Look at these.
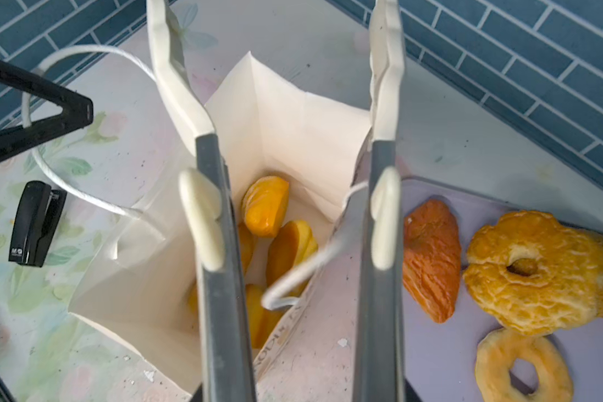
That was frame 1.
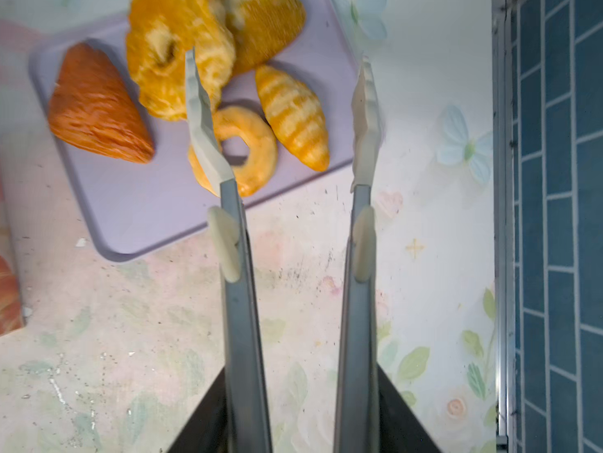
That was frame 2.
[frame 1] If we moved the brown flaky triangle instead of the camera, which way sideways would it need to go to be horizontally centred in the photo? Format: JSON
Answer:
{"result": "left"}
